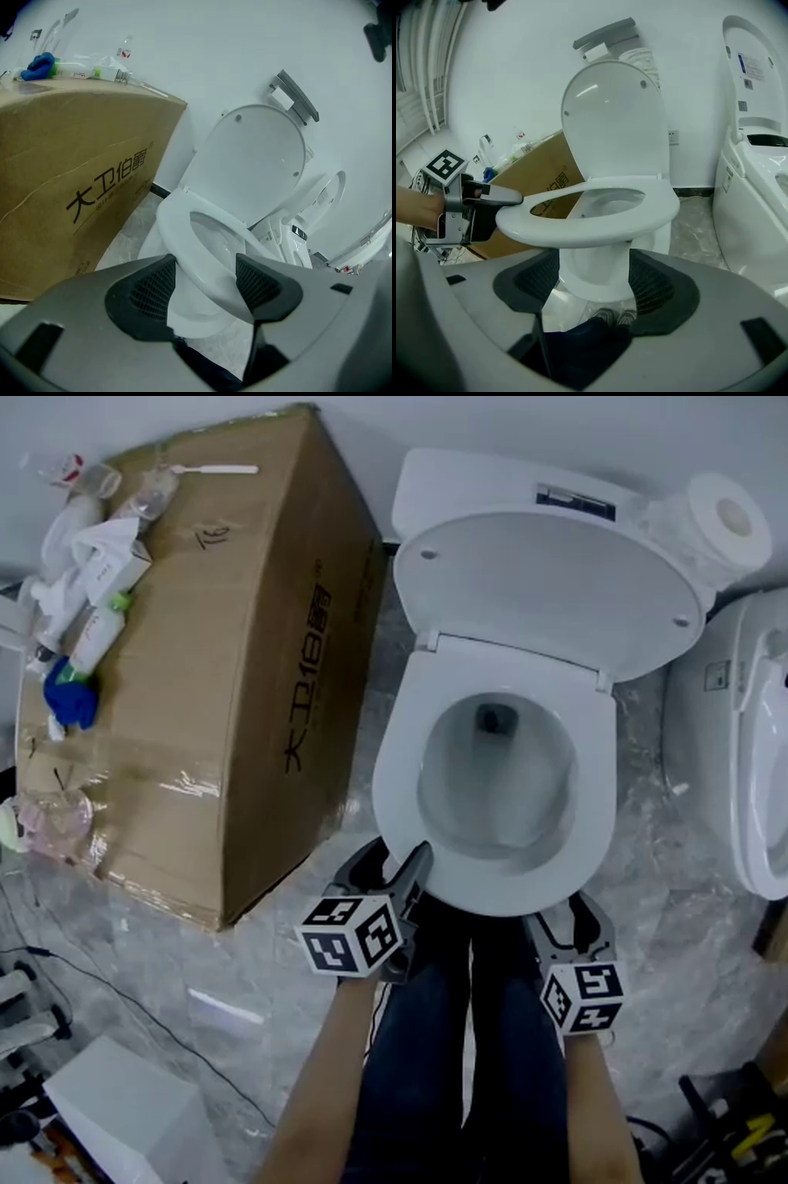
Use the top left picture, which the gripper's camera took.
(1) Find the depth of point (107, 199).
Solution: 321 mm
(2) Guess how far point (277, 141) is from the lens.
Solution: 283 mm
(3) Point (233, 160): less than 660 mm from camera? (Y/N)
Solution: Y
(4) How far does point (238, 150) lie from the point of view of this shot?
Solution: 320 mm
